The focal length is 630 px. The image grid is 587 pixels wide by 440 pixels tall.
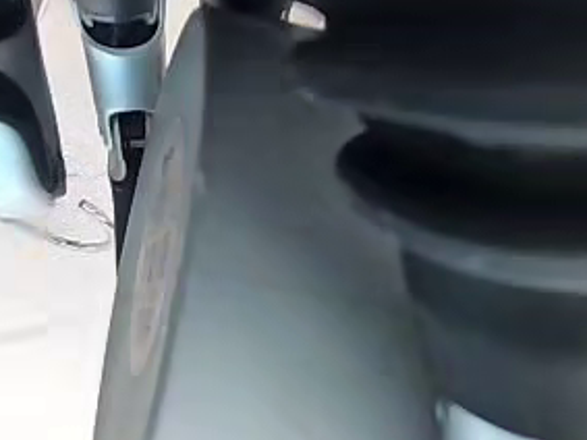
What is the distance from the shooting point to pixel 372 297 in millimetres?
79

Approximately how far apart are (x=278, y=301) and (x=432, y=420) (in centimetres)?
2.5

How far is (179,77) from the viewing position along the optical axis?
102 mm

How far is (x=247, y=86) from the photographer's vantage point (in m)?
0.09

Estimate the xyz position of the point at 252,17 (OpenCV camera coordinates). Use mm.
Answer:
(-6, -31, 95)

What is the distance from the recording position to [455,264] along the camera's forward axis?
0.06 m

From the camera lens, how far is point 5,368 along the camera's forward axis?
754 mm

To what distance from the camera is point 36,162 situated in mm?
122

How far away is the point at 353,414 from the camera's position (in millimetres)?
78

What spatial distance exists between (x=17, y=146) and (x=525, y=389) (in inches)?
3.80

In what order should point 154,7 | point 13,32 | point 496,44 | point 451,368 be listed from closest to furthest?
point 496,44, point 451,368, point 13,32, point 154,7

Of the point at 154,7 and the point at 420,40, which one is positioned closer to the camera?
the point at 420,40

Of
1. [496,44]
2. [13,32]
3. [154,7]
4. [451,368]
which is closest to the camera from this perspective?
[496,44]

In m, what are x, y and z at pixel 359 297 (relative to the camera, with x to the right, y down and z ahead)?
(0.008, 0.010, 0.079)

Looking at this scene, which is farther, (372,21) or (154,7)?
(154,7)

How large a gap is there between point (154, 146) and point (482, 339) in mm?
75

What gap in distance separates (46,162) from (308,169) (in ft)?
0.22

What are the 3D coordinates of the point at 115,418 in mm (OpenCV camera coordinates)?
(-27, 30, 95)

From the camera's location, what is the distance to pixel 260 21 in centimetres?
9.5

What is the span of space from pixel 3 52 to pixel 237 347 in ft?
0.25

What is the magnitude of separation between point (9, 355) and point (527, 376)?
2.634ft

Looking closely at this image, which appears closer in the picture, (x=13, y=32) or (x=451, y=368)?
(x=451, y=368)

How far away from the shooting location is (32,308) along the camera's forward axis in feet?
2.54
